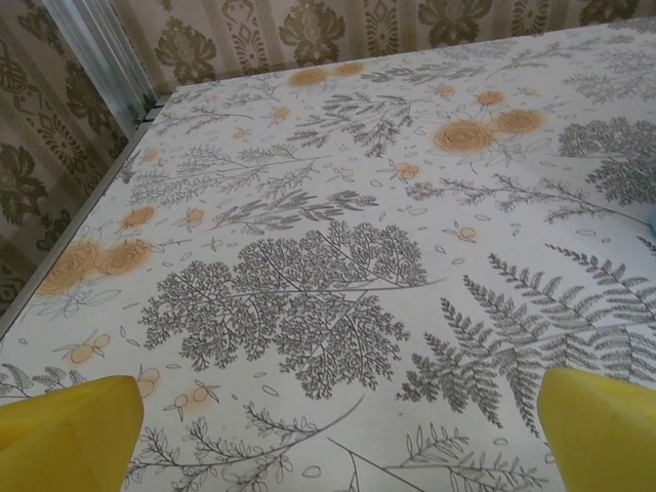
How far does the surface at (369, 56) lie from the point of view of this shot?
0.422 m.
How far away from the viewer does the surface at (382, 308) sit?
0.196 m.
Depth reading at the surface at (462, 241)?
0.216 m.
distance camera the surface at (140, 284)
0.237 m.
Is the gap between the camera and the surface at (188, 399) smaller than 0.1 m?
Nope.
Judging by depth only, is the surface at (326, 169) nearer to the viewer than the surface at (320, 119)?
Yep.
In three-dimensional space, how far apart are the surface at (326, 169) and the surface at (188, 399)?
0.171 m.
